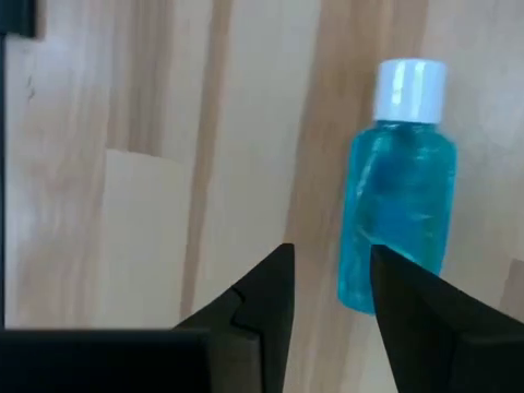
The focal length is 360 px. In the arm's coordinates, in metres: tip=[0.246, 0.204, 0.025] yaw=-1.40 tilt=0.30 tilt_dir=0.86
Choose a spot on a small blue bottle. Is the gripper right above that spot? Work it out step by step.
Small blue bottle: pixel (400, 199)
Spot straight below the gripper: (339, 238)
Gap right in the image ≈ 0.021 m
Gap up in the image ≈ 0.017 m
Image right, in the arm's axes = (cos(yaw), sin(yaw)) = (cos(-1.40), sin(-1.40)) = (0.170, -0.985)
Image up, in the arm's axes = (-sin(yaw), cos(yaw)) = (0.985, 0.170)
Move = gap right * image right + gap up * image up = 0.021 * (0.170, -0.985) + 0.017 * (0.985, 0.170) = (0.020, -0.018) m
Goal = tip + move = (0.246, 0.204) + (0.020, -0.018) = (0.266, 0.186) m
Length of the move = sqrt(0.020^2 + (-0.018)^2) = 0.027 m
Lined up (within 0.02 m)? 0.027 >= 0.02, so no
